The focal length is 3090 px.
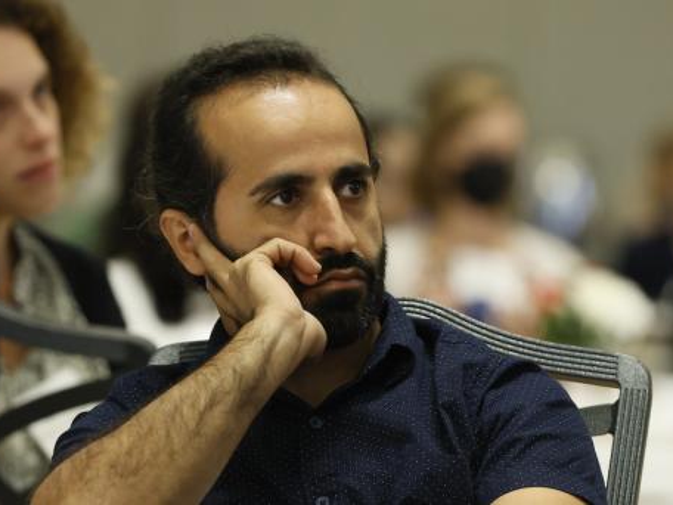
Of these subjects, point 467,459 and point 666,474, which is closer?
point 467,459

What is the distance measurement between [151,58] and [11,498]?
10.3m

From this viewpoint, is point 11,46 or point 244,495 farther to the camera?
point 11,46

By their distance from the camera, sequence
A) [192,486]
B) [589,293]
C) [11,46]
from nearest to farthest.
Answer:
[192,486]
[11,46]
[589,293]

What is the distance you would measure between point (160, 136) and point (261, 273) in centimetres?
42

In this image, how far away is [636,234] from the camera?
13593 mm

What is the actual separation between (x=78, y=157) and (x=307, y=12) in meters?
9.29

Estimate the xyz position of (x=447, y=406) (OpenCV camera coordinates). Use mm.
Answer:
(119, 165, 3315)

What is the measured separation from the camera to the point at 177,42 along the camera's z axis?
47.9 feet

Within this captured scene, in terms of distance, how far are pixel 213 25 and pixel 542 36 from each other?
1.71 m

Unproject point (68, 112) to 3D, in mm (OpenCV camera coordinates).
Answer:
(-493, -257, 5680)

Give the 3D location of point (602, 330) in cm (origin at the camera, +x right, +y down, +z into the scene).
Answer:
(56, 16, 648)

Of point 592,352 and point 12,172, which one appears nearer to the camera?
point 592,352

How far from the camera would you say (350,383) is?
11.1 feet

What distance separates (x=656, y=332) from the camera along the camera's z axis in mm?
9478

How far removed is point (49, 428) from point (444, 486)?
1780mm

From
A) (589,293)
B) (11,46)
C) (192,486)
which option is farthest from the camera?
(589,293)

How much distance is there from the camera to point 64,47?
5505 millimetres

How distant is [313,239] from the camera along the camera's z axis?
10.9 feet

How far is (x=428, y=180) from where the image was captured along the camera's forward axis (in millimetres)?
9560

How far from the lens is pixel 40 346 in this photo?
415 cm

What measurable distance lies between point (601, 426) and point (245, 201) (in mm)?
467

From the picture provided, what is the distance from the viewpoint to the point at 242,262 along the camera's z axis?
335cm
